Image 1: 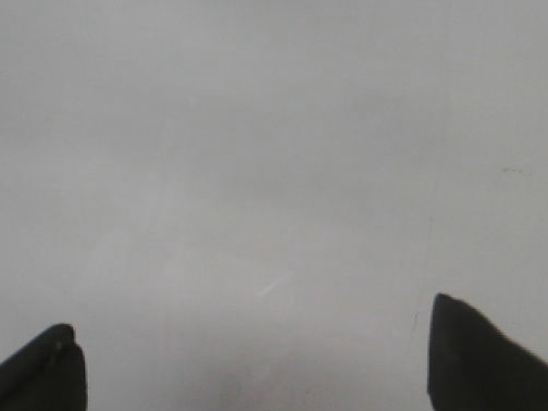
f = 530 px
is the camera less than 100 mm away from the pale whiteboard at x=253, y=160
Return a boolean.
false

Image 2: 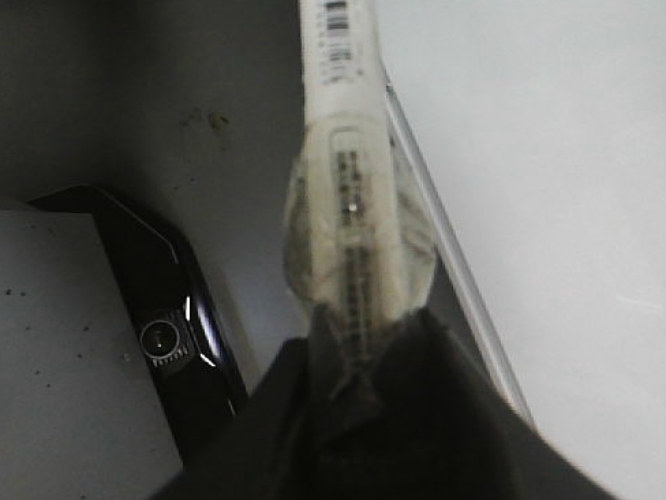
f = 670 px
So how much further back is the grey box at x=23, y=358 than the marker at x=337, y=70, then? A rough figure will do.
Approximately 474 mm.

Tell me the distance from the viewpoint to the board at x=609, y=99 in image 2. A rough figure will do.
About 319 mm from the camera.

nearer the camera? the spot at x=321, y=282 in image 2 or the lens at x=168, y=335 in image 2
The closer one is the spot at x=321, y=282 in image 2.

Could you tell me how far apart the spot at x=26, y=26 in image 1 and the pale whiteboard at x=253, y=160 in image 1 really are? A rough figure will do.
Around 155 mm, point to point.

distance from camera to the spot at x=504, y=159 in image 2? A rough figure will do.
374 mm or so.

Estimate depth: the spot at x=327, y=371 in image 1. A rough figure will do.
Its depth is about 320 mm.

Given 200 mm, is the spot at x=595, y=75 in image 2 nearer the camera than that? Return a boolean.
false

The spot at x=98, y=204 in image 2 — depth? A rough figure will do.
Maybe 902 mm.

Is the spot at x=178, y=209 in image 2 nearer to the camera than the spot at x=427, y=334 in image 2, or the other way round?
Looks like the spot at x=427, y=334 in image 2.

